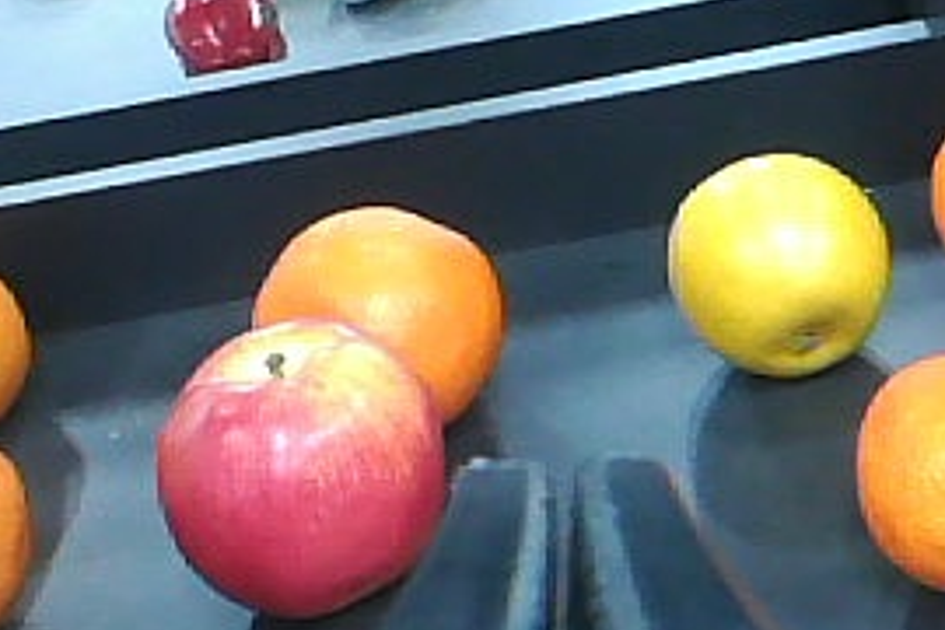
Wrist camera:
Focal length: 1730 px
**What's the minimum gripper opening that fits around the yellow round fruit?**
8.4 cm

**Looking at this photo, what's the depth of the yellow round fruit?**
64.5 cm

